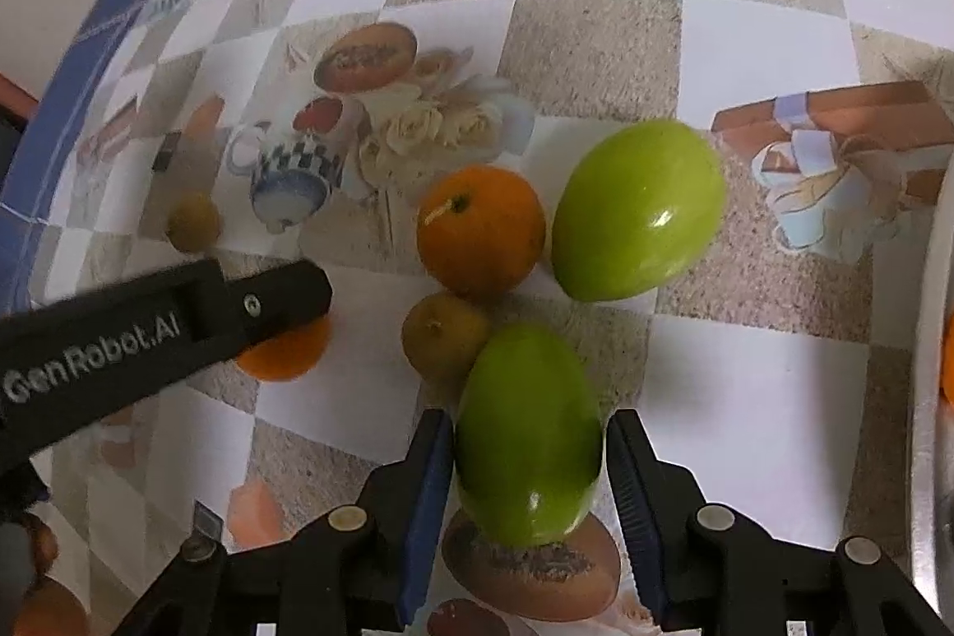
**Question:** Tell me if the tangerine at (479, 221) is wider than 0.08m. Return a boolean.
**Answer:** False

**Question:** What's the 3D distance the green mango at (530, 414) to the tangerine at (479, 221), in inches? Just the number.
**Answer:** 2.0

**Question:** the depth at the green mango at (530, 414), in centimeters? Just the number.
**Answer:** 11.3

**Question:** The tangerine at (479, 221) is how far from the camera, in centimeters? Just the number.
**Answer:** 13.1

